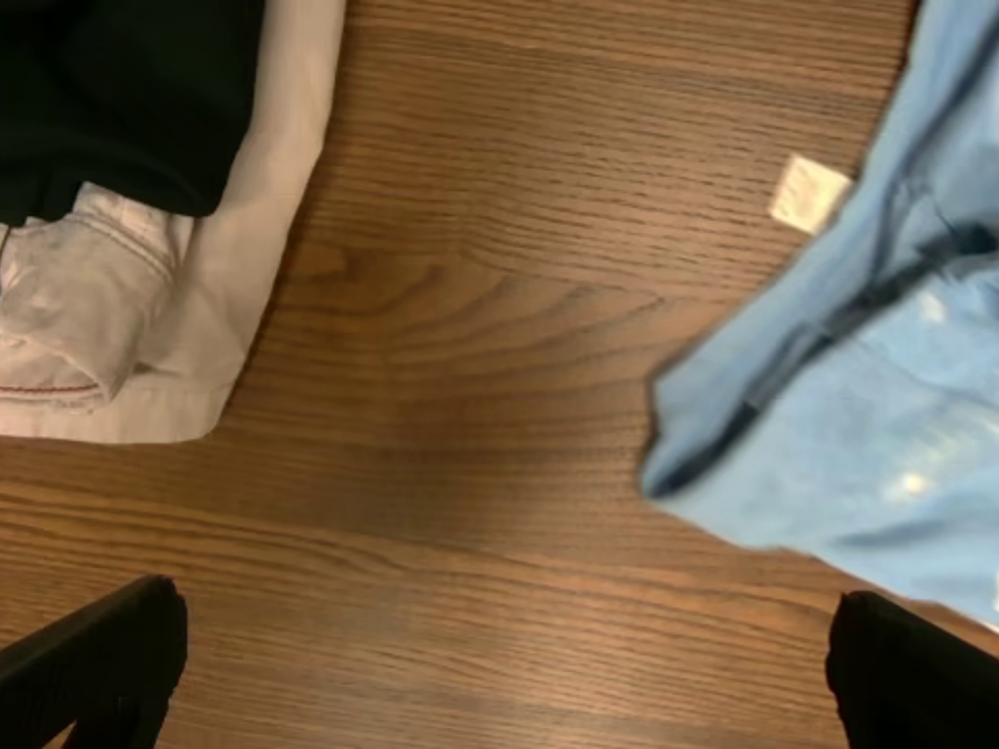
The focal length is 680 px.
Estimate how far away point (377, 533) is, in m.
0.301
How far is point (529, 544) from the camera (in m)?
0.300
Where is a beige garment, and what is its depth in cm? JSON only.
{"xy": [63, 329], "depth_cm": 17.9}
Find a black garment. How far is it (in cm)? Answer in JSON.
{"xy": [21, 96], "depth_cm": 15.6}
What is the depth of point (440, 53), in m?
0.269
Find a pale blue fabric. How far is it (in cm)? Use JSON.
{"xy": [952, 454], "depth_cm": 29.1}
